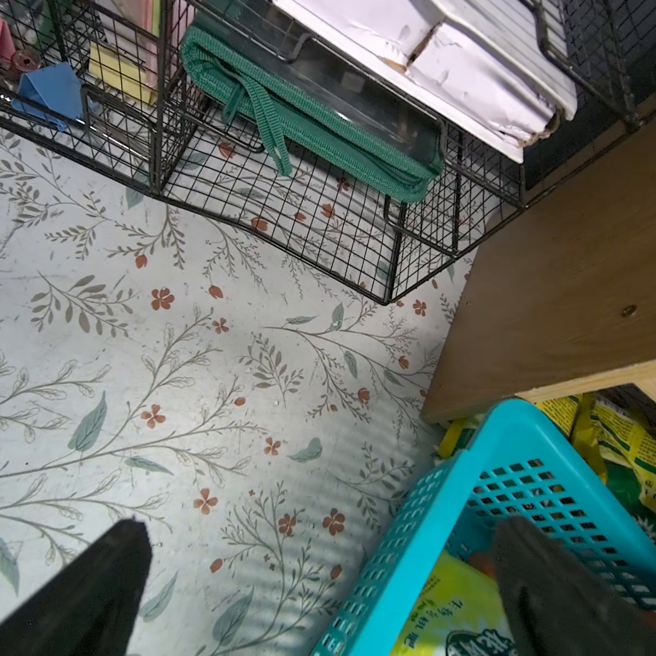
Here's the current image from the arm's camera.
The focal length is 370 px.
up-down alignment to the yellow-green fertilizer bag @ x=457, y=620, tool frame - down by 13 cm
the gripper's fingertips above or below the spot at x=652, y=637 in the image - above
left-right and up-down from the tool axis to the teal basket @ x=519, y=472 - right by 14 cm, down by 11 cm
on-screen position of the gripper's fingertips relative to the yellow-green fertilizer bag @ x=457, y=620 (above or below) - above
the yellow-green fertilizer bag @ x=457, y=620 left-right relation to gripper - right
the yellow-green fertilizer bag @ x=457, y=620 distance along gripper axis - 5 cm
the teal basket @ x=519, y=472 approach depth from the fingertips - 12 cm
